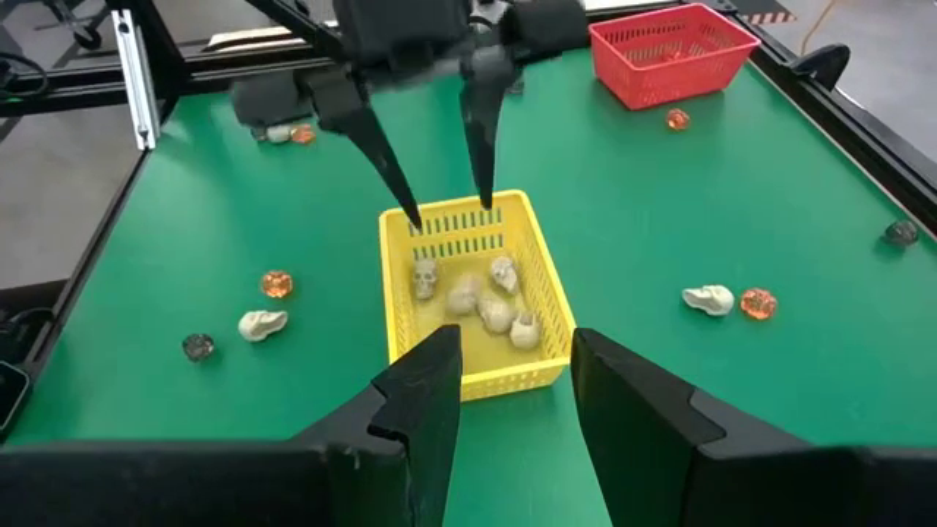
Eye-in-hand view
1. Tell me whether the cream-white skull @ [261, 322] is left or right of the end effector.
From the hand's current position, the cream-white skull @ [261, 322] is to the left.
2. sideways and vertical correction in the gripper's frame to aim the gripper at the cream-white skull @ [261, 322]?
The alignment correction needed for the cream-white skull @ [261, 322] in the tool frame is 168 mm left and 108 mm down.
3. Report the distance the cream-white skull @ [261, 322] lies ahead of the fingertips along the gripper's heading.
The forward offset of the cream-white skull @ [261, 322] from the gripper's fingertips along the tool axis is 219 mm.
